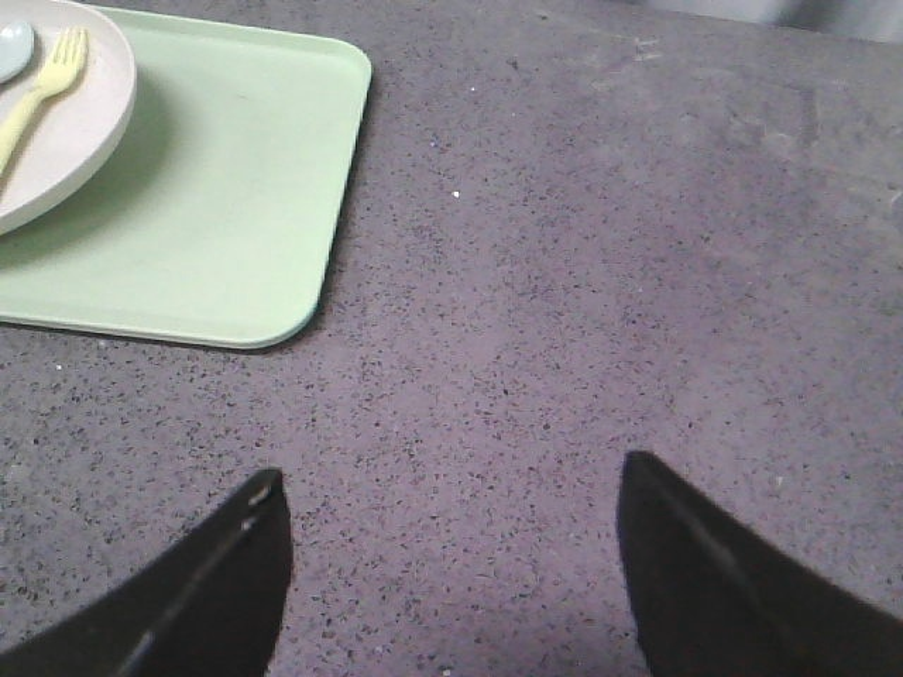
The lateral offset of the tray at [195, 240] from the gripper fingertips is 145 mm left.
Looking down the gripper's axis, the fingertips are behind the tray by 281 mm.
Lining the jaws up with the plate at [79, 127] requires a translation of 233 mm left and 32 mm up.
Counting only the direction the gripper points, the plate at [79, 127] is ahead of the jaw tips by 348 mm.
